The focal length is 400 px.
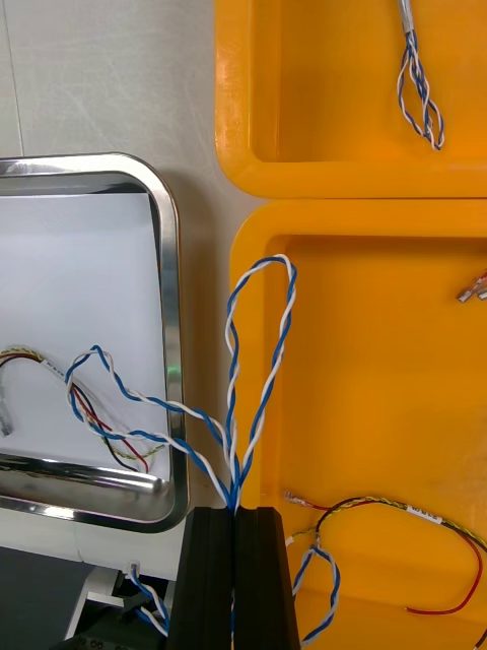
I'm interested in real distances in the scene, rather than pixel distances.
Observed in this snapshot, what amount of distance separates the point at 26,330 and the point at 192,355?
0.13 metres

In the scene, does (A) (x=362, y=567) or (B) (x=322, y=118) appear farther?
(A) (x=362, y=567)

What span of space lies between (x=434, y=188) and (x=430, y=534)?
0.23 meters

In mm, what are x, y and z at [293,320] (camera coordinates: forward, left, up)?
(255, -37, 3)

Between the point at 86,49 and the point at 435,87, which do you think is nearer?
the point at 435,87

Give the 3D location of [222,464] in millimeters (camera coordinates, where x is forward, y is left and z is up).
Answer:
(296, 9, -104)

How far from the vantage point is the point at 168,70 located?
0.770ft

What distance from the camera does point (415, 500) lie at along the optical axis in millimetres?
267

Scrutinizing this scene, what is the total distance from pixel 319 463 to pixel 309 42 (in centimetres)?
25.6

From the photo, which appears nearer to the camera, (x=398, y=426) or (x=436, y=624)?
(x=398, y=426)

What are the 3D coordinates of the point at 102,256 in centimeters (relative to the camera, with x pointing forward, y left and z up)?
(26.9, 8.9, 4.6)

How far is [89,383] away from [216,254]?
0.14m

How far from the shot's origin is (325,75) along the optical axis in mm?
216

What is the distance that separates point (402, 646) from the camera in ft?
0.89

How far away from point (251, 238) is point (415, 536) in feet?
0.78

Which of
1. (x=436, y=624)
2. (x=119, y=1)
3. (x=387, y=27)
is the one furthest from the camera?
(x=436, y=624)

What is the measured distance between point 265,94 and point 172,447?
217mm

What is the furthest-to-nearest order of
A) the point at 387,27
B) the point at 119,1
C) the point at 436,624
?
the point at 436,624 → the point at 119,1 → the point at 387,27

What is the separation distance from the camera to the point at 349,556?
0.952 ft

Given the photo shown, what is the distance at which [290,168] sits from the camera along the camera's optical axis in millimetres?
172

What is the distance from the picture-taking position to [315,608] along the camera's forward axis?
29.9 centimetres

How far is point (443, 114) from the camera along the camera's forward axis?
0.21 metres

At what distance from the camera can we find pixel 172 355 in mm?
247
